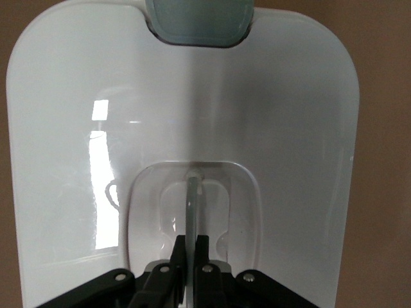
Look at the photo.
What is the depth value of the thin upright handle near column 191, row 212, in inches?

~6.5 in

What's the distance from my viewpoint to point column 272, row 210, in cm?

~21.3 cm

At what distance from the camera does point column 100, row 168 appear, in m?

~0.187 m

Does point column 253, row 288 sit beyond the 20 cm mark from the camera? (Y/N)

N

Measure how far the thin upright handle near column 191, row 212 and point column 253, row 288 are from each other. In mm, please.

~72 mm

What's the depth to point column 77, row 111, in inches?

~7.1 in

